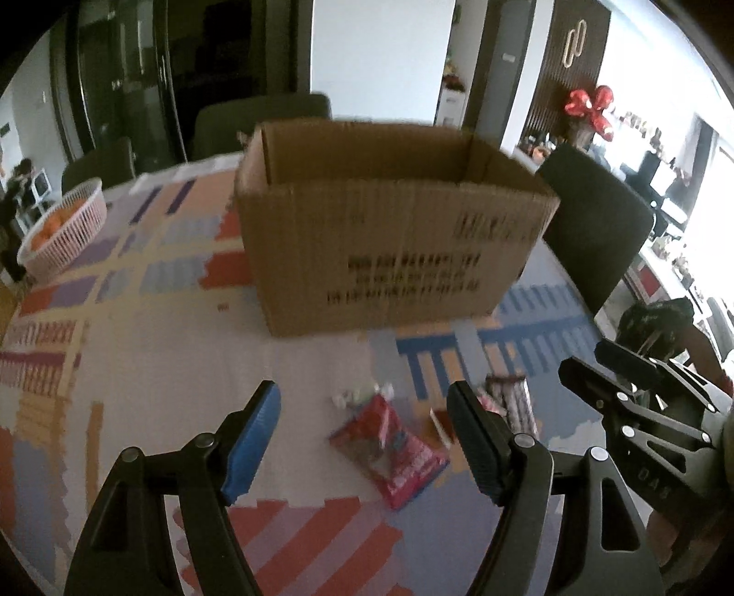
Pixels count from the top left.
Question: At what distance from the camera does the spot at (470, 429) appear?
Answer: 8.6 centimetres

Question: Estimate how far from the lens the spot at (226, 175) is.
Answer: 45.1 centimetres

Question: The spot at (556, 393): more than 50 centimetres from the lens or not? Yes or no?
Answer: no

